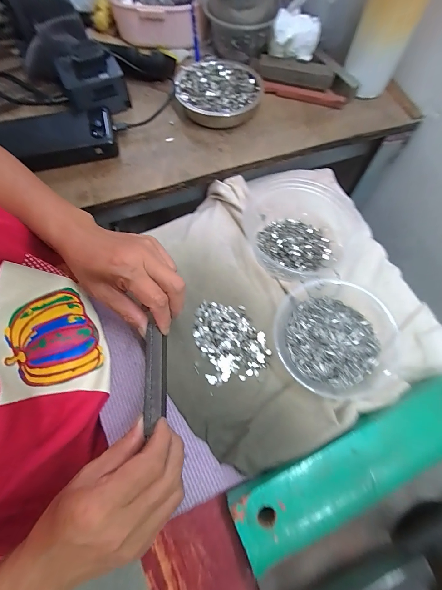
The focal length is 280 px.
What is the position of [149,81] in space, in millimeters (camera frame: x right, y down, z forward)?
(-110, -328, 457)

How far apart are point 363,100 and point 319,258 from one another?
270mm

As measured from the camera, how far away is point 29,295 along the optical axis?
25.0 centimetres

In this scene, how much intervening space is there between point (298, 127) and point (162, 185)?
0.220 m

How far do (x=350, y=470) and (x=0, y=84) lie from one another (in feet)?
2.111

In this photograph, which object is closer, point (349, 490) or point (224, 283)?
point (349, 490)

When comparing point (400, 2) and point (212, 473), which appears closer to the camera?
point (212, 473)

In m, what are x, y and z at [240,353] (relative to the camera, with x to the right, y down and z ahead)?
(0.022, 0.065, 0.306)

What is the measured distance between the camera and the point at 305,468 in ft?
0.749

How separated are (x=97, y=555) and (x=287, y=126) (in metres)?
0.515

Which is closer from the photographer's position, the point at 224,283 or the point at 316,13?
the point at 224,283

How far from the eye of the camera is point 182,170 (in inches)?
15.42

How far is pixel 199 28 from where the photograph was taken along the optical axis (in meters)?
0.465

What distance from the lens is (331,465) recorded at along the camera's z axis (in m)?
0.226

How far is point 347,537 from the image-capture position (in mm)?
198

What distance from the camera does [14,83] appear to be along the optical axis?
16.99 inches

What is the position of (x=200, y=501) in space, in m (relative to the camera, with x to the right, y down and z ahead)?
(-0.019, 0.194, 0.255)

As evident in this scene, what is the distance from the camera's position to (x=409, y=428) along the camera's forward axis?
23.6 centimetres

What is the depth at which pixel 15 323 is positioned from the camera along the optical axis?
23.8 centimetres

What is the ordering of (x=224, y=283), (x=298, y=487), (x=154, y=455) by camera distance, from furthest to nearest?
(x=224, y=283)
(x=298, y=487)
(x=154, y=455)

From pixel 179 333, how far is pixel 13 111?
0.412 meters

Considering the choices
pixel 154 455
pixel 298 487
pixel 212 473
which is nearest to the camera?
pixel 154 455

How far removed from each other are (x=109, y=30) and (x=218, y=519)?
72.6 centimetres
